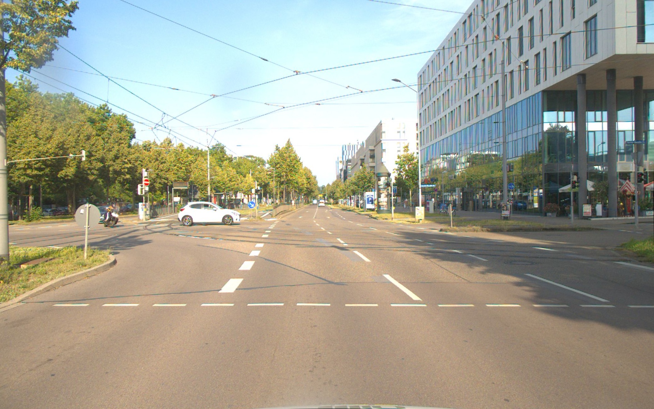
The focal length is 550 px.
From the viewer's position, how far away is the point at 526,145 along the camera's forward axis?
5268cm

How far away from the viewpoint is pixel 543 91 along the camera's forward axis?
4912 cm

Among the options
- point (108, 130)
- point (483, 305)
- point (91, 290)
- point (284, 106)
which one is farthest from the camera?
point (108, 130)

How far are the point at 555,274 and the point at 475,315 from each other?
15.3 feet

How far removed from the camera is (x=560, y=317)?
7279 millimetres

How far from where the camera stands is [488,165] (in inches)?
2549

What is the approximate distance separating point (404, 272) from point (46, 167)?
5380 centimetres

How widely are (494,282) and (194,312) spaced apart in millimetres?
5491

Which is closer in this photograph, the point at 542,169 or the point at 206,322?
the point at 206,322

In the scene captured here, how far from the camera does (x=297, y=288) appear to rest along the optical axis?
374 inches

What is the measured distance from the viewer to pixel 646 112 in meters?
49.3

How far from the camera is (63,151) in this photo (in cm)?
5754

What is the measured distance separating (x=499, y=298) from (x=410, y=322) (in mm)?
2292

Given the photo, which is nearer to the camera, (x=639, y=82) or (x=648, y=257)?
(x=648, y=257)

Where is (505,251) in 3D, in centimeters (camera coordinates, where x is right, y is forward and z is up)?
(515, 1633, -142)

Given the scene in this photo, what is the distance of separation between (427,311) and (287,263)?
20.0 feet

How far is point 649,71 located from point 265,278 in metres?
41.7

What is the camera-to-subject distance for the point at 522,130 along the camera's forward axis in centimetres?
5415

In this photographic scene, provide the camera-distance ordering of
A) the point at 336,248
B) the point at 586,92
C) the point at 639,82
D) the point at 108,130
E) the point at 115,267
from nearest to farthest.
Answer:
1. the point at 115,267
2. the point at 336,248
3. the point at 639,82
4. the point at 586,92
5. the point at 108,130

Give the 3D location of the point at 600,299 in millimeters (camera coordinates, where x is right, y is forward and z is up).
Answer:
(4190, 8614, -1468)

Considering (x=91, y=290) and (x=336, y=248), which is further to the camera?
(x=336, y=248)

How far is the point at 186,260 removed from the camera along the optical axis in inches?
557

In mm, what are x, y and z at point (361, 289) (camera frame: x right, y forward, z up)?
(505, 9397, -1441)
